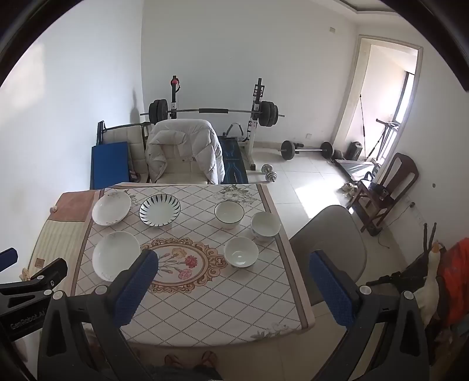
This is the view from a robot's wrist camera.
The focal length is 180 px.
[INFO] the plain white bowl at (241, 251)_width: 12.0 centimeters
[INFO] the plain white bowl at (241, 251) distance from the white jacket at (194, 137): 92.5 centimeters
[INFO] measured depth of the plain white bowl at (241, 251): 63.5 centimeters
[INFO] camera-to-white jacket distance: 123.1 centimeters
